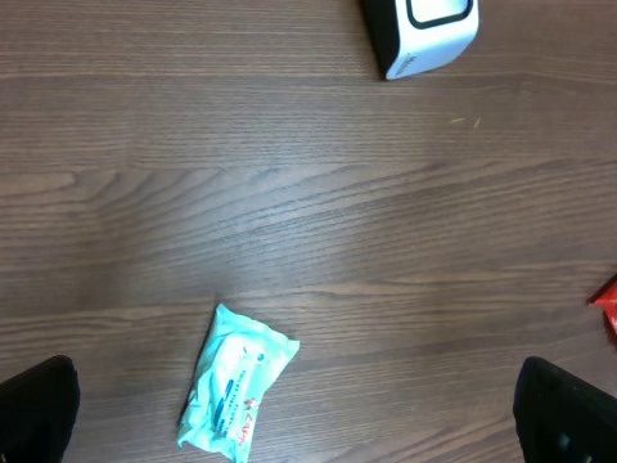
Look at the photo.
Query: How far away from the viewer does the surface at [503, 203] sit? Answer in cm.
Result: 47.8cm
Query: What is the distance between the camera and the surface at [381, 136]? Answer in cm.
Result: 44.2cm
Query: From where the camera is, is the surface at [414, 281] the more distant one compared to the surface at [197, 331]?
Result: yes
Query: What's the spatial distance between the surface at [197, 331] and the surface at [422, 291]? Answer in cm.
Result: 23.4cm
Query: I want to know how far the surface at [170, 206] is from the camera. Answer in cm.
Result: 38.2cm
Query: I'd like the distance from the camera to the surface at [564, 308]. Answer in cm.
Result: 49.4cm
